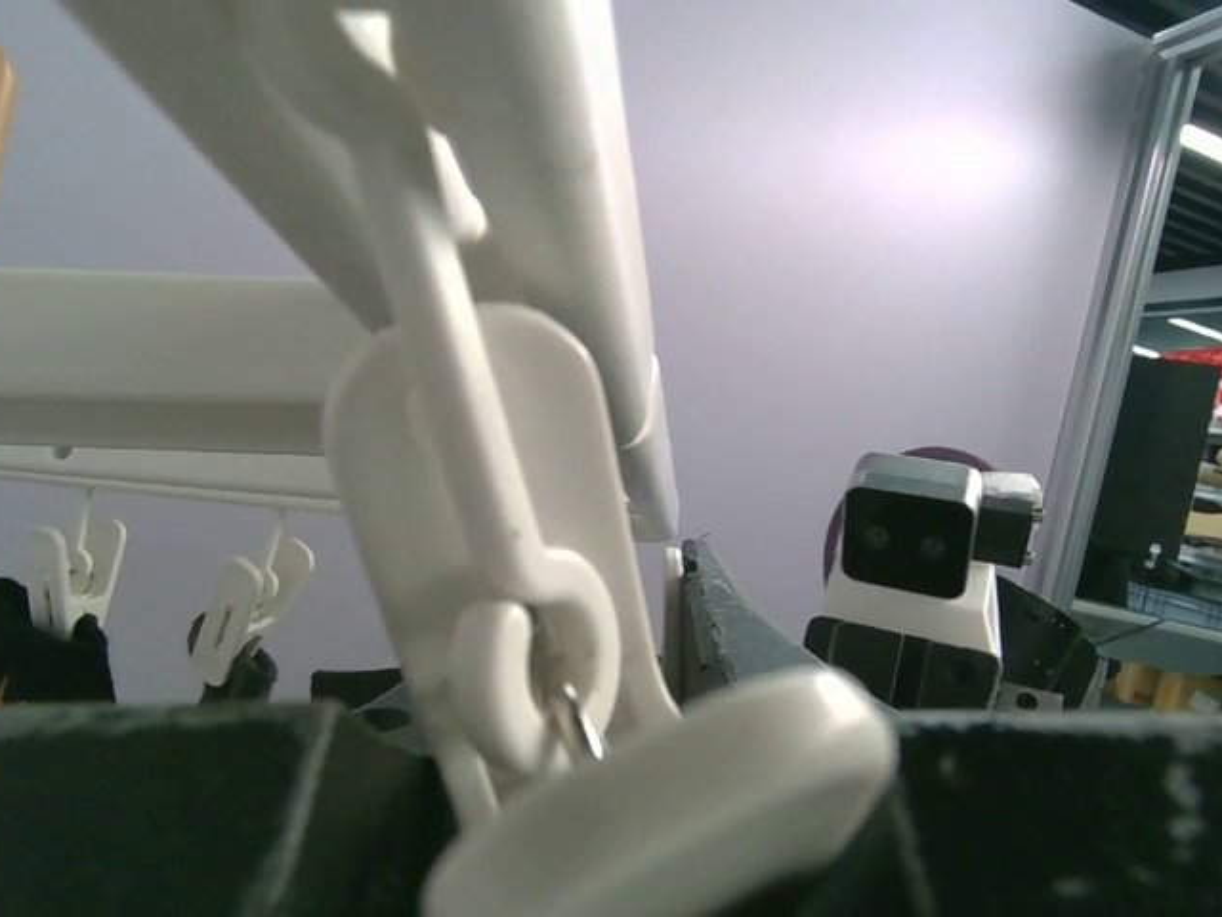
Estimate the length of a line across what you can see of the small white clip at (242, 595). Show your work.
True span ≈ 2.1 cm
Edges: (223, 579), (273, 621)
Span in pixels = √((273 - 223)² + (621 - 579)²) = 65 px
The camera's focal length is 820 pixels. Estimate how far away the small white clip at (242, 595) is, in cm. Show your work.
Depth = focal length · true span / span in pixels = 820 · 2.1 / 65 = 26.5 cm
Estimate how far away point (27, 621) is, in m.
0.272
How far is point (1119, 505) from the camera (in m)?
0.825
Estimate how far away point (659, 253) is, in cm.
61.3
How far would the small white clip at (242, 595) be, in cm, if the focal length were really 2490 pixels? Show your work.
Depth = focal length · true span / span in pixels = 2490 · 2.1 / 65 = 80.4 cm
